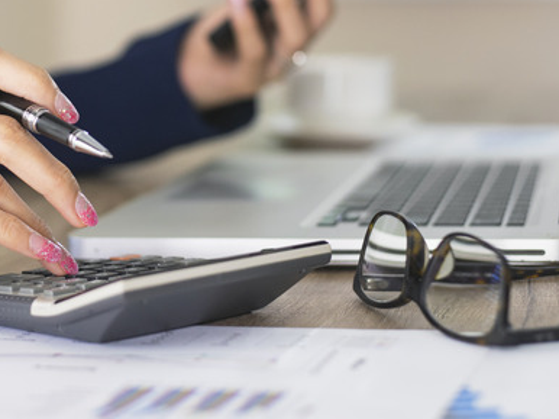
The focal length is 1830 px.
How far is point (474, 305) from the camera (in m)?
0.781
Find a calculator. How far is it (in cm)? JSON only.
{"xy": [132, 293], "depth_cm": 74.4}
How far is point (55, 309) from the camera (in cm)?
76.1
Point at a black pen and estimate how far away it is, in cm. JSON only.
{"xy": [2, 100], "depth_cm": 83.7}
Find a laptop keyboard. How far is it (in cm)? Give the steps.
Pixel: (440, 193)
Edge pixels: (319, 222), (533, 187)
Span in pixels = sqrt((533 - 319)^2 + (222 - 187)^2) = 217 px
Physical span: about 12.0 cm
Depth = focal length * physical span / span in pixels = 1830 * 12.0 / 217 = 101.2 cm
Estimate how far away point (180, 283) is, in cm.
75.5
